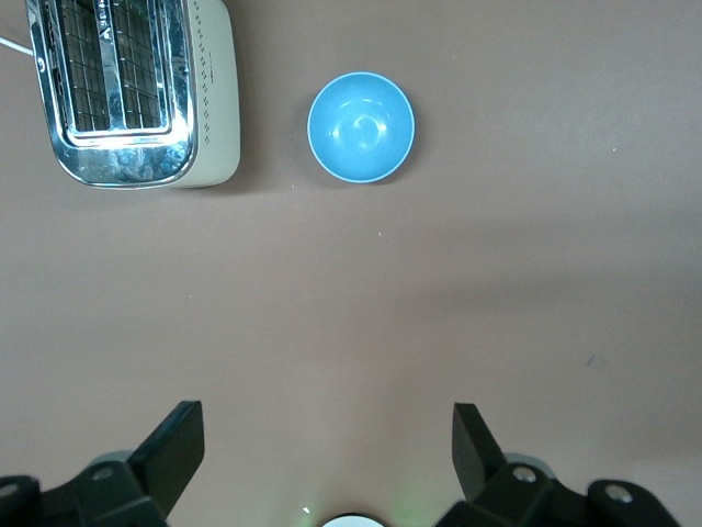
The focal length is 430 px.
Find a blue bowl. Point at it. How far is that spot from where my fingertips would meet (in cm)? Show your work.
Where the fingertips would meet: pixel (327, 429), depth ~ 16.4 cm
Blue bowl: pixel (362, 118), depth ~ 57.5 cm
Forward = object depth - fingertip depth = 57.5 - 16.4 = 41.1 cm
Right of the fingertips ~ 2.1 cm
Down from the fingertips ~ -26.6 cm
Straight-line distance = sqrt(forward**2 + right**2 + down**2) = sqrt(41.1**2 + 2.1**2 + (-26.6)**2) = 49.0 cm
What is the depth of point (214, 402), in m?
0.666
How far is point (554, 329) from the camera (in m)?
0.629
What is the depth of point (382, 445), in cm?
67.2
